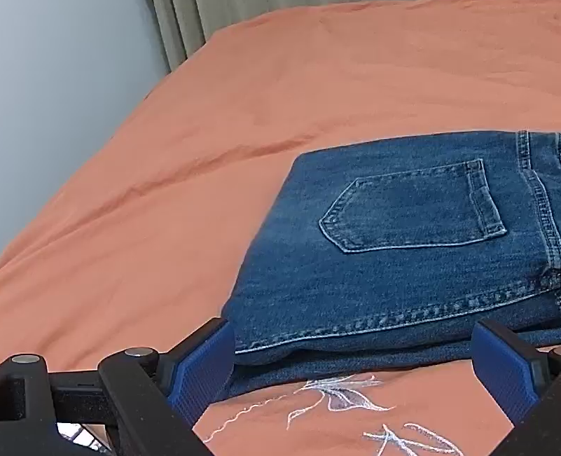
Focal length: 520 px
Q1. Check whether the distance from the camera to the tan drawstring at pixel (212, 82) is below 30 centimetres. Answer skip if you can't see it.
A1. skip

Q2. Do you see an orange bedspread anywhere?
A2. yes

